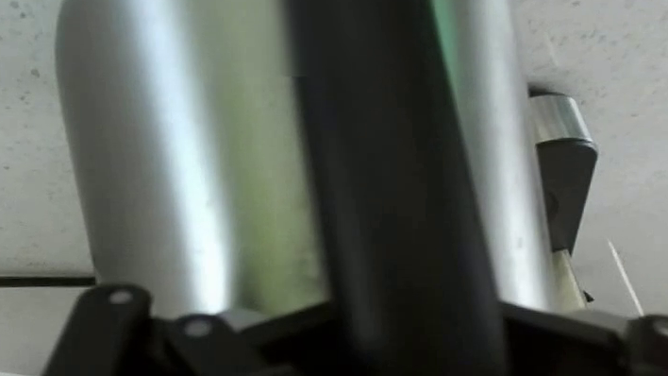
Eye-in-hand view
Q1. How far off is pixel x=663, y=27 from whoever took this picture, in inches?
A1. 13.2

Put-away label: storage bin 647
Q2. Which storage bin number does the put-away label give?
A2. The label gives storage bin 647.

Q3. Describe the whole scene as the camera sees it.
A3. A large, shiny metal object with rounded sides fills most of the view, with a thick black bar, possibly a handle, in front of it. Dark gripper parts show along the bottom edge, and a smaller black and silver item is at the right. The background is a pale, speckled surface.

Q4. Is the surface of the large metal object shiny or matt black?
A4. It is shiny, with bright reflections running along it.

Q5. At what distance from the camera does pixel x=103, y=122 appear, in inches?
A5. 7.7

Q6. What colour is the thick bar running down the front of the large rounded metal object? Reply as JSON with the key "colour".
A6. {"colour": "black"}

